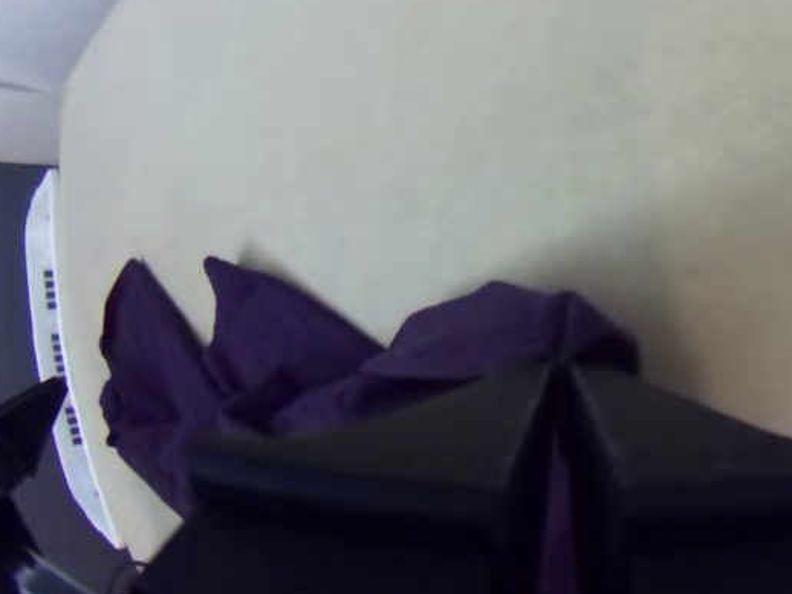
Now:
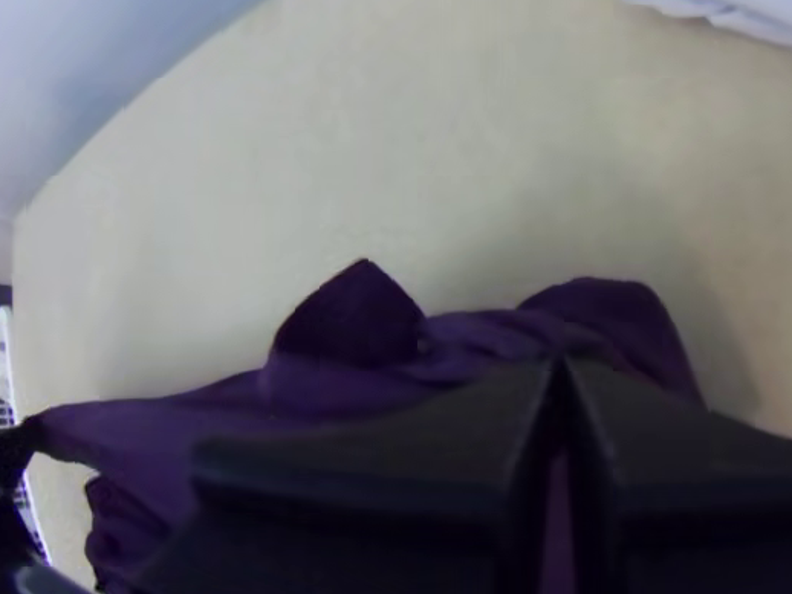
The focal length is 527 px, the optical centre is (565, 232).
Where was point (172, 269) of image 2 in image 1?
[200, 71]
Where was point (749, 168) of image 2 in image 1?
out of view
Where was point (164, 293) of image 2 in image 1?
[190, 100]
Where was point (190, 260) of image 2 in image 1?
[219, 55]
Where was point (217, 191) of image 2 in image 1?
out of view
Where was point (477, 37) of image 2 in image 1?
out of view
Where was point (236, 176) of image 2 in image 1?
out of view
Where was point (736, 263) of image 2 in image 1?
out of view
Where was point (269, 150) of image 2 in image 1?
out of view
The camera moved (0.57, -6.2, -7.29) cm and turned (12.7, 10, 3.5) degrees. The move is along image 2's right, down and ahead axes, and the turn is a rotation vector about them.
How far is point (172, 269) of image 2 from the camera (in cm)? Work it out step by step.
In image 1: (200, 71)
Lens distortion: too large to triangulate
Estimated depth: about 32.1 cm
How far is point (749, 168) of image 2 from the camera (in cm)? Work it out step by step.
In image 1: out of view, so can't triangulate
Estimated depth: about 24.5 cm
